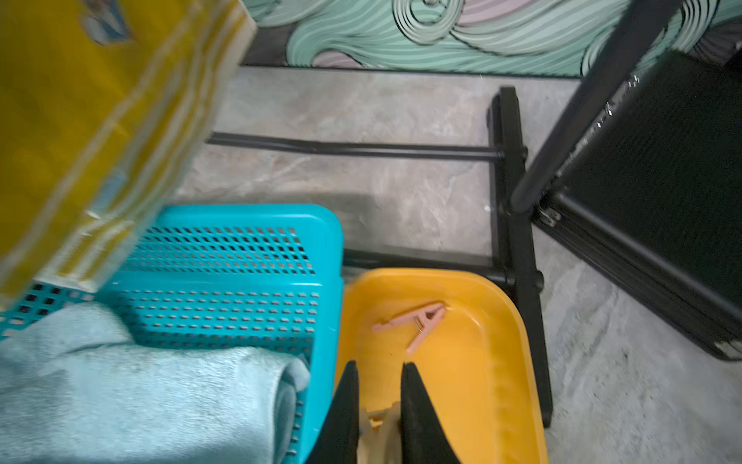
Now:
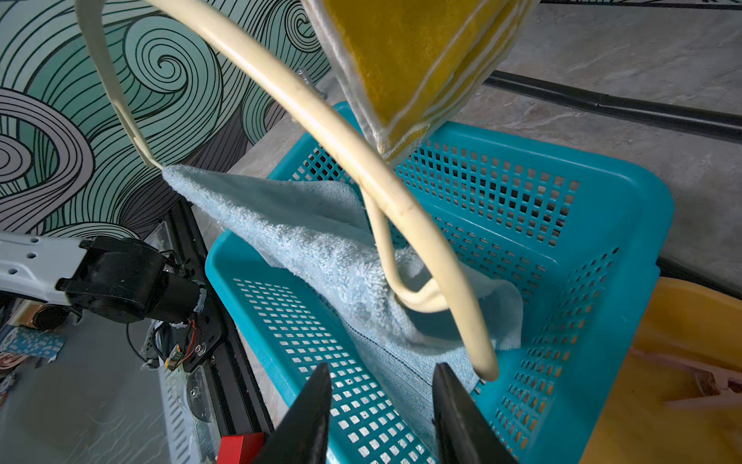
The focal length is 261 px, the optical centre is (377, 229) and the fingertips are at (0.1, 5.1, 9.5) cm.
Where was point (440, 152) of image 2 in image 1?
[175, 232]
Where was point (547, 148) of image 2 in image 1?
[261, 209]
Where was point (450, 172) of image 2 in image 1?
[197, 247]
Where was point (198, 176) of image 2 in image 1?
out of view
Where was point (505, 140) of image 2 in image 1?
[227, 210]
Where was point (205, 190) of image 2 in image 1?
out of view
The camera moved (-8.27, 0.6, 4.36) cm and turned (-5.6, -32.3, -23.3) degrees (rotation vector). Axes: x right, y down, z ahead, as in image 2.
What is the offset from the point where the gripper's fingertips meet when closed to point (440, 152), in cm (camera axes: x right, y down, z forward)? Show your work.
Same point in image 1: (175, 232)
Lens distortion: small
With the camera's turn undone = (175, 232) rotated by (5.6, 32.3, 23.3) degrees = (364, 170)
Shift in x = 364 - 440 = -76 px
Pixels from centre = 364 - 377 = -13 px
Depth = (focal length * move right - pixels from centre * move ahead) / shift = (261 * (-8.27) - (-13) * 4.36) / (-76) = (-2158.47 - (-56.68)) / (-76) = -2101.79 / (-76) = 27.7 cm
Right of the camera ~ 6.6 cm
Down from the camera ~ -7.6 cm
Offset = (right, down, depth) - fingertips = (6.6, -7.6, 27.7) - (0.1, 5.1, 9.5) = (6.5, -12.7, 18.2) cm
Between the fingers? no
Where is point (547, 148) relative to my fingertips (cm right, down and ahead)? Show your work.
Same point in image 1: (261, 209)
Lens distortion: small
With the camera's turn undone = (261, 209) rotated by (5.6, 32.3, 23.3) degrees = (432, 172)
Shift in x = 432 - 547 = -115 px
Pixels from centre = 432 - 377 = 55 px
Depth = (focal length * move right - pixels from centre * move ahead) / shift = (261 * (-8.27) - 55 * 4.36) / (-115) = (-2158.47 - 239.8) / (-115) = -2398.27 / (-115) = 20.9 cm
Right of the camera ~ 13.6 cm
Down from the camera ~ -6.1 cm
Offset = (right, down, depth) - fingertips = (13.6, -6.1, 20.9) - (0.1, 5.1, 9.5) = (13.5, -11.2, 11.4) cm
Between the fingers? no
